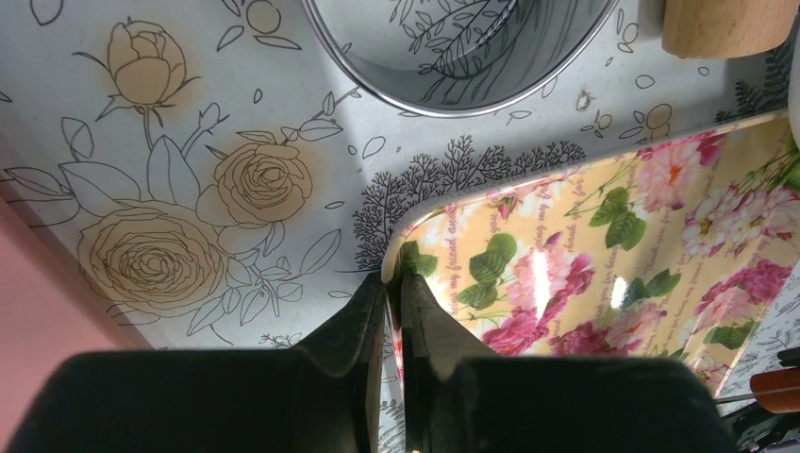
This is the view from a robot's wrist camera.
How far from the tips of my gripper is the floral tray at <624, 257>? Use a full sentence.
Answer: The distance separating the floral tray from the fingertips is 107 millimeters.
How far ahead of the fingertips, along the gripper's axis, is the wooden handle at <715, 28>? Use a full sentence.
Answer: To be level with the wooden handle at <715, 28>, the gripper must still advance 30 millimeters.
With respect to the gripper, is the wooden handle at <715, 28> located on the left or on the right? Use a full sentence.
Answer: Measured against the claw, the wooden handle at <715, 28> lies right.
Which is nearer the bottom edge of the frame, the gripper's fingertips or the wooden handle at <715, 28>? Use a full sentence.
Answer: The gripper's fingertips are nearer the bottom of the frame than the wooden handle at <715, 28>.
